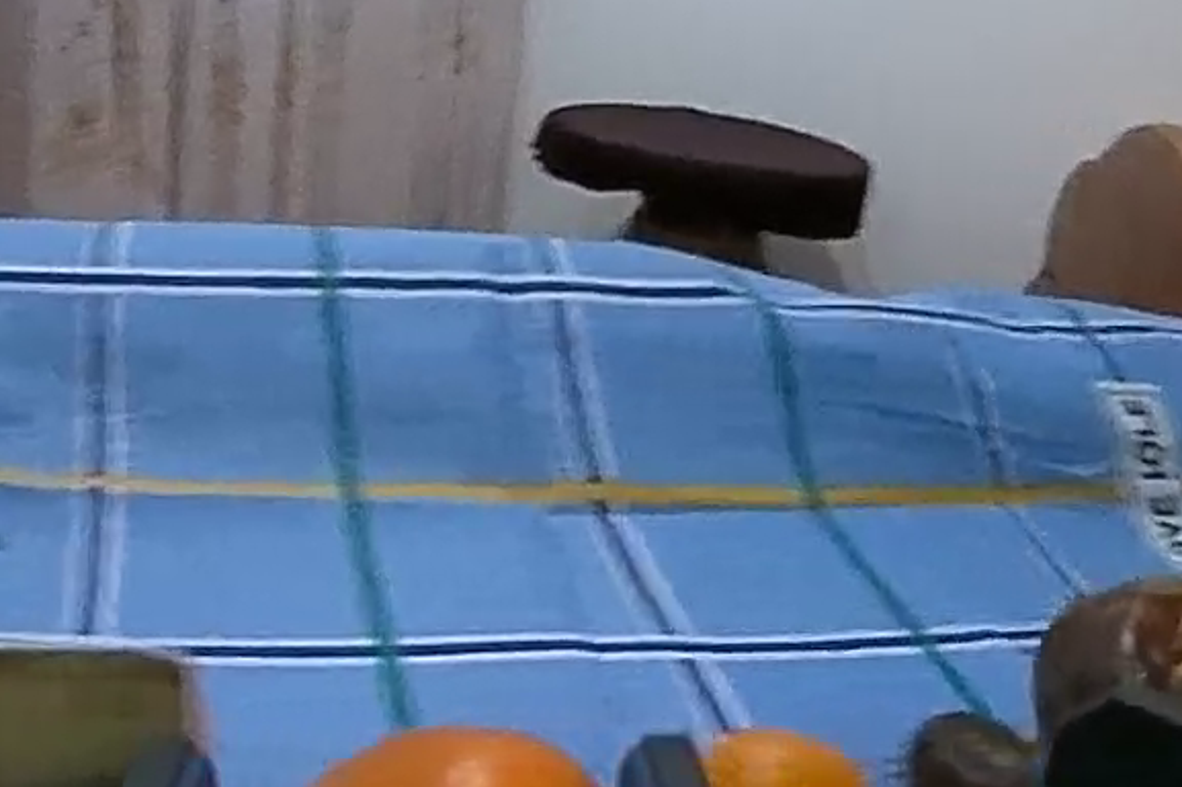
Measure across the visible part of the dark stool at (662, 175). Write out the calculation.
Physical span ≈ 60.1 cm
Opposite edges: (528, 144), (863, 222)
Span in the image = √((863 - 528)² + (222 - 144)²) = 344 px
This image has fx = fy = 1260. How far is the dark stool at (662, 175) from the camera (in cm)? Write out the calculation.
Distance from the camera = focal length × physical span / span in the image = 1260 × 60.1 / 344 = 220.1 cm
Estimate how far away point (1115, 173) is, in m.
1.62
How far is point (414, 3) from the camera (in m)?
2.10
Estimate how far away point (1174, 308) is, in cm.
131.2
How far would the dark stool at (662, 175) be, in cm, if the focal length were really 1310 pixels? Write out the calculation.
Distance from the camera = focal length × physical span / span in the image = 1310 × 60.1 / 344 = 228.9 cm
